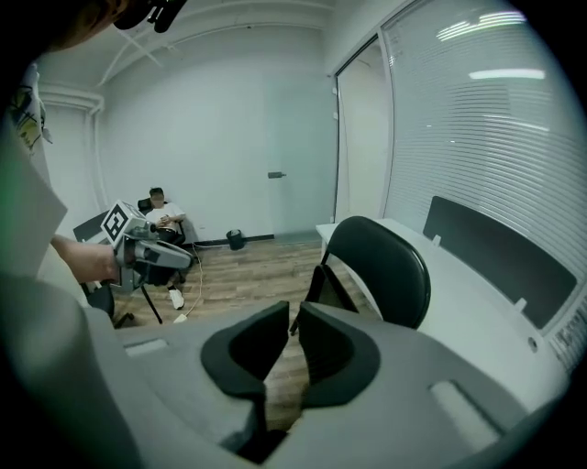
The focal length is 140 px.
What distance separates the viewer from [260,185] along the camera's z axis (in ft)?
5.77

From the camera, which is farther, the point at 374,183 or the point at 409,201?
the point at 374,183

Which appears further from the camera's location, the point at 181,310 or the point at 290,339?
the point at 181,310

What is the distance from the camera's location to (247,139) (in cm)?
147.8

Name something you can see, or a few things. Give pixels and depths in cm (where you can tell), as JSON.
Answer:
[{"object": "small bin", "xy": [237, 239], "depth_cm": 196.0}, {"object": "seated person", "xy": [160, 221]}]

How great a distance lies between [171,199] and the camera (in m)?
1.63

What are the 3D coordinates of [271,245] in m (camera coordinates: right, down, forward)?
(-0.334, 0.179, 2.060)

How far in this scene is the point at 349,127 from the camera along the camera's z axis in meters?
1.66

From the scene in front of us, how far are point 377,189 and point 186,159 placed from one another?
2963mm

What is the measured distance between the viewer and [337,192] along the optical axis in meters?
1.82

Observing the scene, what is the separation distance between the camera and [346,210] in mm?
2224

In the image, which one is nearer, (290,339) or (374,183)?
(290,339)

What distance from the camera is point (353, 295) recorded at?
47.32 inches

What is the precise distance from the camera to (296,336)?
0.89 metres

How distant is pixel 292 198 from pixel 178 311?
181.3 centimetres

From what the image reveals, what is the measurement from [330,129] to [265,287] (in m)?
1.99

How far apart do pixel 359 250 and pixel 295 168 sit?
1504mm

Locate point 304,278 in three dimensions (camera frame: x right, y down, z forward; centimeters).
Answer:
(10.6, 48.2, 144.1)
